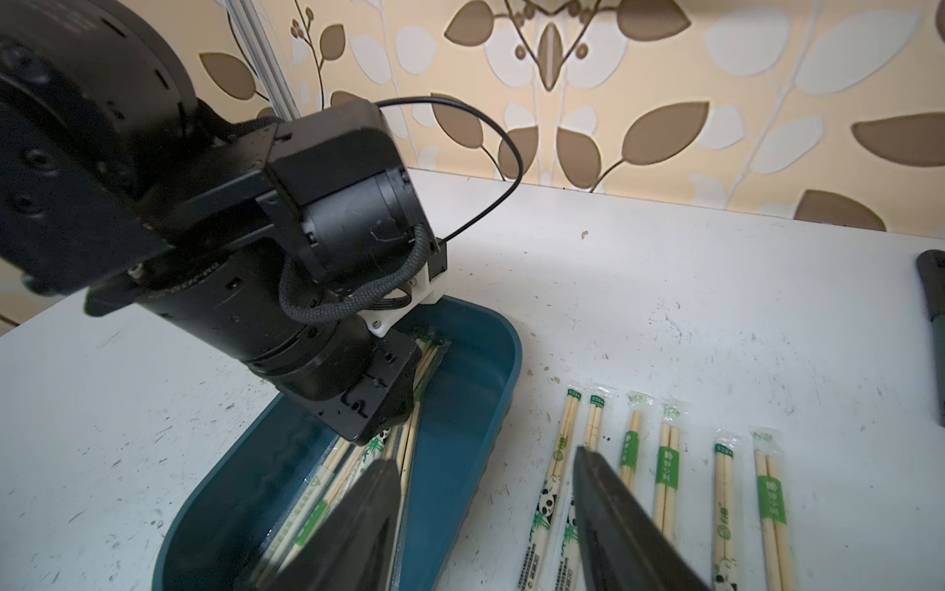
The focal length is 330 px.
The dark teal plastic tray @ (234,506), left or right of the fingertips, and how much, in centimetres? 17.7 cm left
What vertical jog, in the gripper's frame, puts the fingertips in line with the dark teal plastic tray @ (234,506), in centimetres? 14.6 cm down
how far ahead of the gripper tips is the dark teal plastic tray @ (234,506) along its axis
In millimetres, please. roughly 83 mm
